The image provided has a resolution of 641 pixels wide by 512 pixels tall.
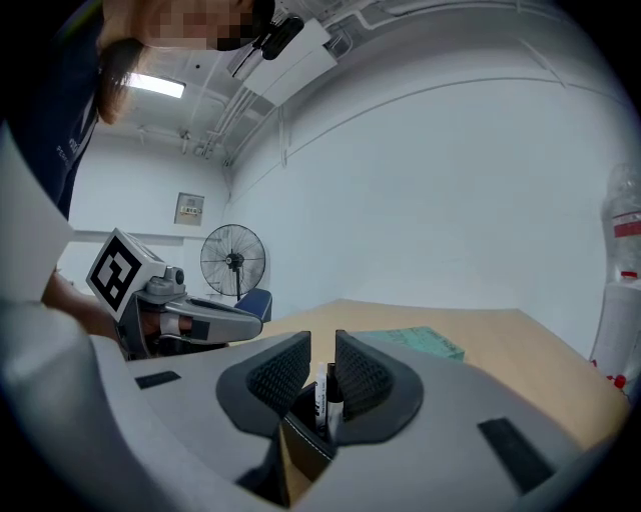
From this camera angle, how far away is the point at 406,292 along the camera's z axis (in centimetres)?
70.9

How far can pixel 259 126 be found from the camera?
1688mm

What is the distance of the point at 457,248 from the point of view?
560mm

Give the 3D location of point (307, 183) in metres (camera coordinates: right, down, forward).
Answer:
(-0.112, -0.595, 1.182)

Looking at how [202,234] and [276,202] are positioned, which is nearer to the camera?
[276,202]

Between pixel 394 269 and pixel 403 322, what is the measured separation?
12.47 inches

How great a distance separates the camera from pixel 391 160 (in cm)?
75.6

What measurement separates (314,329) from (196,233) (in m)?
2.62

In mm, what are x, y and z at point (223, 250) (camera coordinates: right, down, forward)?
(-1023, -48, 1425)

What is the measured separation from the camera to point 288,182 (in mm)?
1344

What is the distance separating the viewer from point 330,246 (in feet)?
3.38

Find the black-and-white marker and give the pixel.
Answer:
(323,399)

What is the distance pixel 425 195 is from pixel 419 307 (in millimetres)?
566

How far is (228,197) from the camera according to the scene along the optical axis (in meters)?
2.44

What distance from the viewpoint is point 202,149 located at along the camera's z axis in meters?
1.88

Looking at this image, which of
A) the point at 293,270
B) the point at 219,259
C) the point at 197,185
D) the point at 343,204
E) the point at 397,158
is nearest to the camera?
the point at 397,158

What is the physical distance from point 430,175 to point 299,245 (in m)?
1.00

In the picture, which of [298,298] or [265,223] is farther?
[265,223]

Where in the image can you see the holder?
(301,445)
